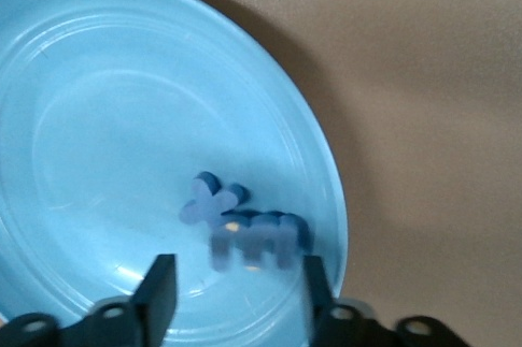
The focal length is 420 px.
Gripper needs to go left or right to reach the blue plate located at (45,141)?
Confirmed: left.

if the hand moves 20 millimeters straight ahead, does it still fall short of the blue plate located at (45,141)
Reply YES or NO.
YES

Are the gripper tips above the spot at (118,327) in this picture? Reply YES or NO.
YES.

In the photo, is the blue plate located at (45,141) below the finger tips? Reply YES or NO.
NO.

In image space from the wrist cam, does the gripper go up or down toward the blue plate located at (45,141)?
Go up to aim at the blue plate located at (45,141).

